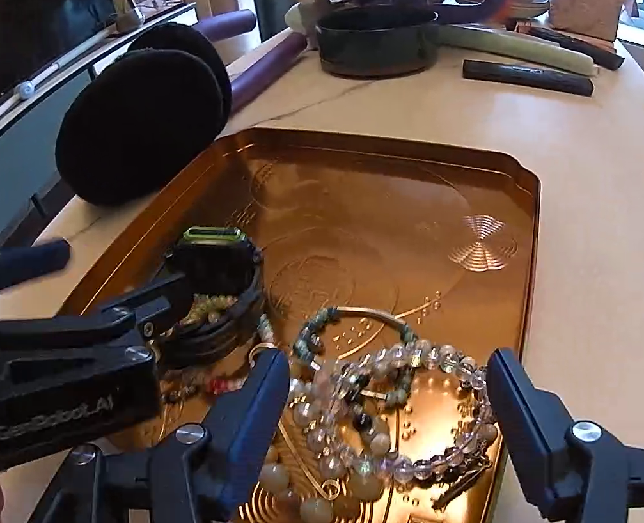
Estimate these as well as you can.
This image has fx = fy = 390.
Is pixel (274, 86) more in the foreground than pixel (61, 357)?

Nope.

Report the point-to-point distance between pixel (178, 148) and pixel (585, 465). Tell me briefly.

The estimated distance from pixel (585, 465) to pixel (178, 148) is 318 mm.

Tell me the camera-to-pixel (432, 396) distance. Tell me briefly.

Relative to the camera, pixel (432, 396) sits at a depth of 159 mm.

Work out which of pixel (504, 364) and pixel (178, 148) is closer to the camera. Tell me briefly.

Checking pixel (504, 364) against pixel (178, 148), the one with less depth is pixel (504, 364).

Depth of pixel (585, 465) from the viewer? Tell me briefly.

The camera sees pixel (585, 465) at a depth of 58 mm.

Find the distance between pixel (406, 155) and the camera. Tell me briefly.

Pixel (406, 155) is at a depth of 268 mm.

